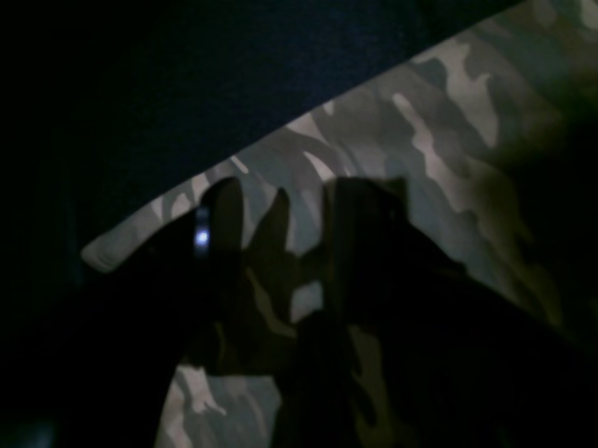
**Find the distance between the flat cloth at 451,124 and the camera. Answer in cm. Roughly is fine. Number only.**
14

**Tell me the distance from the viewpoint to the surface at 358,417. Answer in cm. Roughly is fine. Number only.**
14

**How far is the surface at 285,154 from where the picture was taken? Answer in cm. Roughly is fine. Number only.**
17

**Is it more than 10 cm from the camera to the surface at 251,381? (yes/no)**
yes

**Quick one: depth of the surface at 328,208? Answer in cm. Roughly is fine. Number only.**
16

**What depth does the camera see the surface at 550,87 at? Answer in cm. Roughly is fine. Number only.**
13

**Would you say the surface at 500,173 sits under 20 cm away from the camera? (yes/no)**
yes

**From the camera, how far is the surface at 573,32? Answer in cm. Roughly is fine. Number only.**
12

